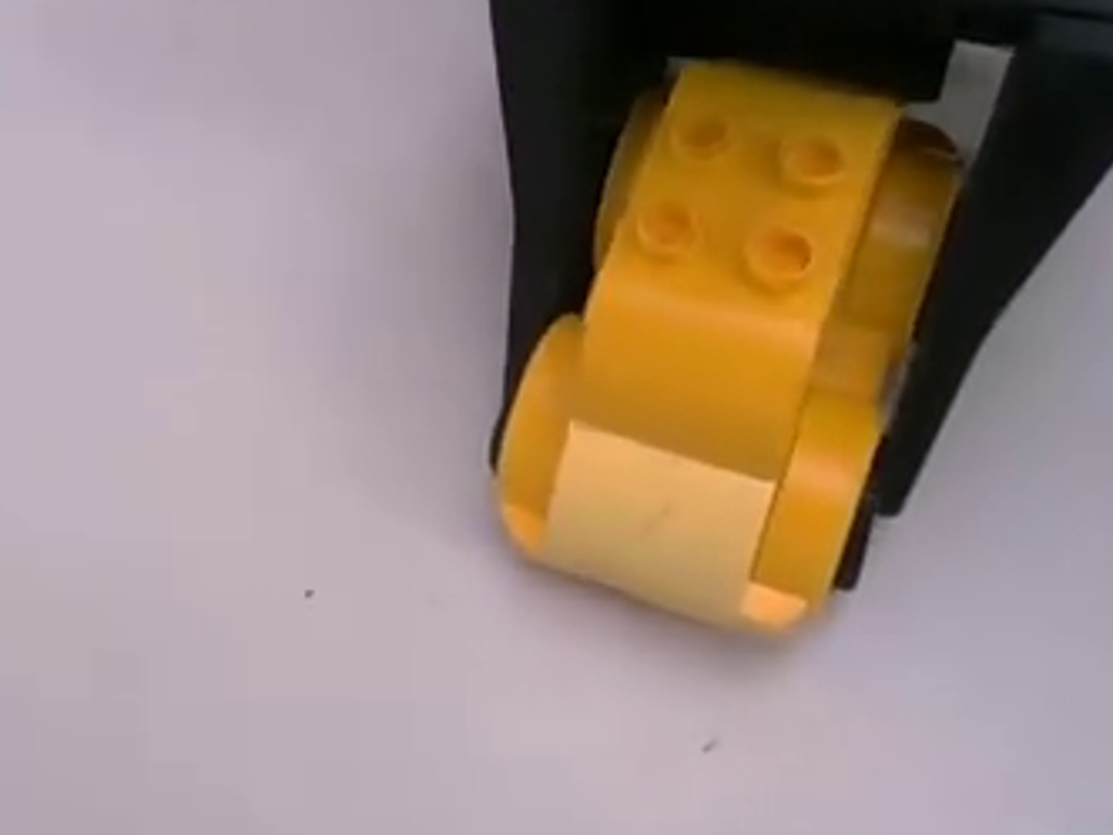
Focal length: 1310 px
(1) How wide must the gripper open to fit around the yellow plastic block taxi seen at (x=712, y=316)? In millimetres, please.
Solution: 49 mm
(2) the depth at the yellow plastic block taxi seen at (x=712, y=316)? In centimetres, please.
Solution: 18.5 cm
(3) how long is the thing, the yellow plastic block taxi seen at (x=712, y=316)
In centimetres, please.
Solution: 8.3 cm
